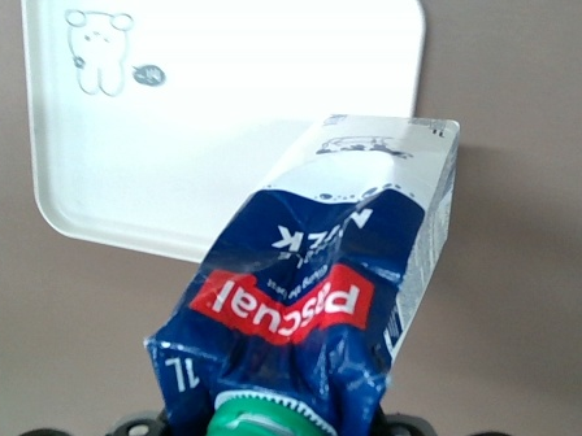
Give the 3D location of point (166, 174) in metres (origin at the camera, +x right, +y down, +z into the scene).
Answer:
(-0.100, -0.035, 0.410)

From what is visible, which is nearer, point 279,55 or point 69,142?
point 279,55

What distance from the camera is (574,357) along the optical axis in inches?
13.75

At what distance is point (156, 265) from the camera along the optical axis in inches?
17.26

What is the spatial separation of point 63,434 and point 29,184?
1.297ft

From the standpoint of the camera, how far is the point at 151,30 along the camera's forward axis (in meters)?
0.381

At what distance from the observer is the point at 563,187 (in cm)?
32.2

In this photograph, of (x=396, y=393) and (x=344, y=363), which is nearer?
(x=344, y=363)

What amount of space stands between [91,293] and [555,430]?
0.404 meters

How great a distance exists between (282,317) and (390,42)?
253 millimetres

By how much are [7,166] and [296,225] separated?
1.319ft

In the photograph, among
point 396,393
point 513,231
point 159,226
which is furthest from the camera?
point 159,226

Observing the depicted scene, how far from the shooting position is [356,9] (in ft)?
1.081

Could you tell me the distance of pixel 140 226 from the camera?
1.421 feet

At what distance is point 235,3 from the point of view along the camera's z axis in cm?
35.5

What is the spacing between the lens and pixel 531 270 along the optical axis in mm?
343

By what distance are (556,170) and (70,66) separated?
375mm

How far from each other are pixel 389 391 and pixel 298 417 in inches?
12.57

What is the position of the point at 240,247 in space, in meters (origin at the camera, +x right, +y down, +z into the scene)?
(-0.014, 0.008, 0.145)

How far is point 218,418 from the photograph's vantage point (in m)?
0.110

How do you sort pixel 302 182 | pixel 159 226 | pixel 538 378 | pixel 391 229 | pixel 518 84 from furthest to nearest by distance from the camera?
pixel 159 226, pixel 538 378, pixel 518 84, pixel 302 182, pixel 391 229

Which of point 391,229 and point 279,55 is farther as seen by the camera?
point 279,55

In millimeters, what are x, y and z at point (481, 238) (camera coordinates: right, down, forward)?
(134, 14, 347)
